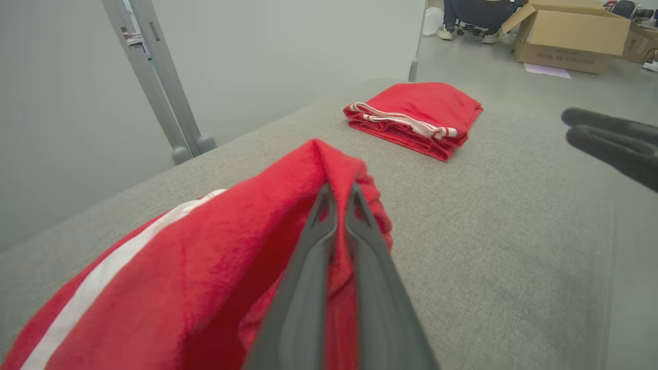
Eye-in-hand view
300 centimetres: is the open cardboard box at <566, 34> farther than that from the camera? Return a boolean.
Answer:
False
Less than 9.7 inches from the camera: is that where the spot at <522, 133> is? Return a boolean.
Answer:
False
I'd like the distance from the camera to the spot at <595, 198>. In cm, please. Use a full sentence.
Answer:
Seen from the camera, the spot at <595, 198> lies at a depth of 30 centimetres.
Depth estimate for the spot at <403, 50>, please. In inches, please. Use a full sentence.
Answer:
In camera coordinates, the spot at <403, 50> has a depth of 46 inches.
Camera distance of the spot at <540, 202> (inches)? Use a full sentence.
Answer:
From the viewpoint of this photo, the spot at <540, 202> is 11 inches away.
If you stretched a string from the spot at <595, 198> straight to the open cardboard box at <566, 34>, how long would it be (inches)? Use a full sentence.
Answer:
The direct distance between the spot at <595, 198> and the open cardboard box at <566, 34> works out to 73 inches.
